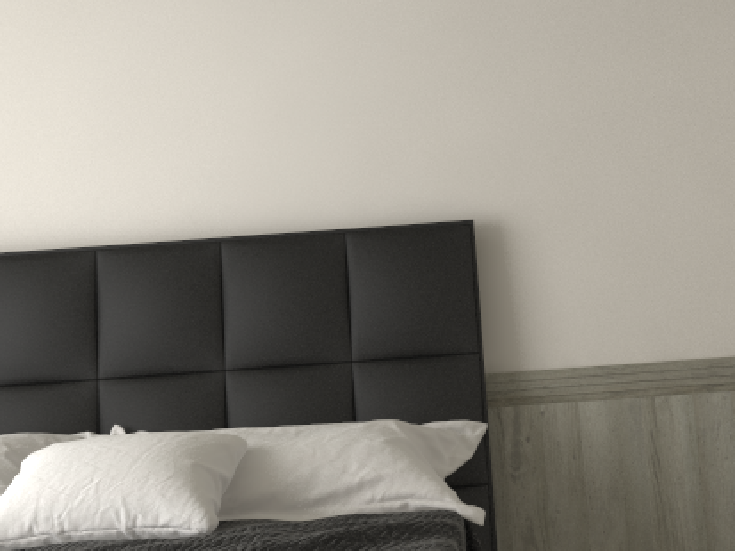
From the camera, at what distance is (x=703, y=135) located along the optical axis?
5.01 m

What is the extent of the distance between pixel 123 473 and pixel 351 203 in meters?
1.37

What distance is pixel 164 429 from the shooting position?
4.90 m

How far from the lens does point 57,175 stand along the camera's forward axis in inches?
203

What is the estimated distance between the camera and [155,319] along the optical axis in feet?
16.2

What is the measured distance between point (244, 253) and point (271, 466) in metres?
0.87

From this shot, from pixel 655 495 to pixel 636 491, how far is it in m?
0.06

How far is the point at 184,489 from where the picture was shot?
158 inches

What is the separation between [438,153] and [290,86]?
54 cm

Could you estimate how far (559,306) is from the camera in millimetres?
5004

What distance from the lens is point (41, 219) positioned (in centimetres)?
515

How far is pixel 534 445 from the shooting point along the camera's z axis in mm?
4978

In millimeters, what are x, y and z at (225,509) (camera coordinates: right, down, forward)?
(-381, 626, 4317)

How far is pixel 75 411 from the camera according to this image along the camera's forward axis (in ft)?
16.2

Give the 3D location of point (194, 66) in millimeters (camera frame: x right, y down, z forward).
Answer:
(-570, -693, 5149)

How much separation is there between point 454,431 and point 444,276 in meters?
0.48

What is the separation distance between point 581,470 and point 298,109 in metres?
1.48

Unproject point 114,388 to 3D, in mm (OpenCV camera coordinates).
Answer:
(-783, 345, 4962)
